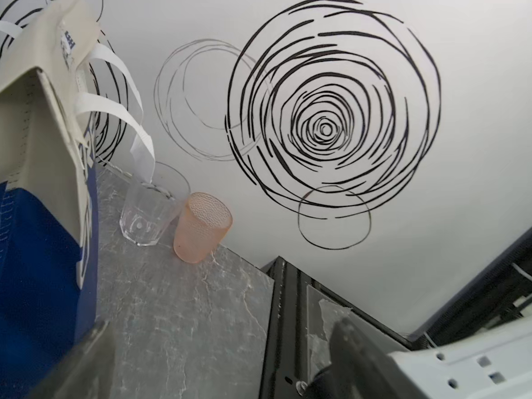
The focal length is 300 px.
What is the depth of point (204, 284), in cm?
43.4
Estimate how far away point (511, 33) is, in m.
0.386
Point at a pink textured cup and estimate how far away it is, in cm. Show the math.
Pixel: (203, 234)
Edge pixels: (178, 220), (223, 238)
Span in the image = √((223 - 178)² + (238 - 220)²) = 48 px
Real span ≈ 6.7 cm
Distance = focal length × real span / span in the image = 300 × 6.7 / 48 = 41.9 cm
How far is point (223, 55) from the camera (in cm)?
48.8
